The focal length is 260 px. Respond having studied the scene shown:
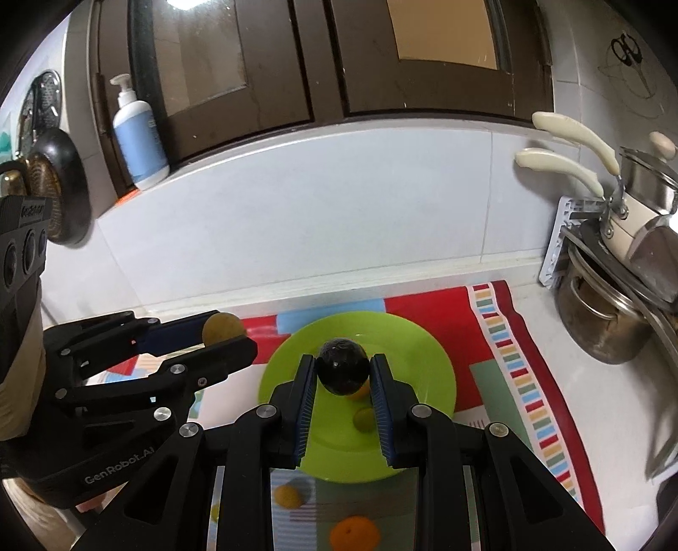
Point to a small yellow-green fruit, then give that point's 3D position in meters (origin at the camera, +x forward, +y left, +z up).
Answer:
[363, 420], at (0.227, -0.020, -0.122)

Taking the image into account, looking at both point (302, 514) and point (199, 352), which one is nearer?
point (199, 352)

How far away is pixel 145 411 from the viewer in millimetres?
68

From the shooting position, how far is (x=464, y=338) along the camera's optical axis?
12.21 inches

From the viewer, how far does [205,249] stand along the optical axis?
0.32m

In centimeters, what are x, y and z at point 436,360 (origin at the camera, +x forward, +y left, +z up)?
(27.6, -10.6, -7.8)

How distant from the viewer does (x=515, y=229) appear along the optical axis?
32.2cm

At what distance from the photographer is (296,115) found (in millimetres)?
280

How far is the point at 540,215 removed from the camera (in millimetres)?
305

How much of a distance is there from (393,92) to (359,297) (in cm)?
28.7

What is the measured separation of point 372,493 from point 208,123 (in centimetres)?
47.7

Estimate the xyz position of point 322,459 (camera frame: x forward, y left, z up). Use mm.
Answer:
(211, 19, -159)

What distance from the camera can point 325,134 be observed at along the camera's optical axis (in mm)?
251

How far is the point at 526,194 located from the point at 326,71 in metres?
0.32

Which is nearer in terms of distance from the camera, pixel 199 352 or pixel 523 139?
pixel 199 352

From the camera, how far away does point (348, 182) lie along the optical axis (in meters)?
0.28

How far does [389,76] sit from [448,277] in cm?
29.0
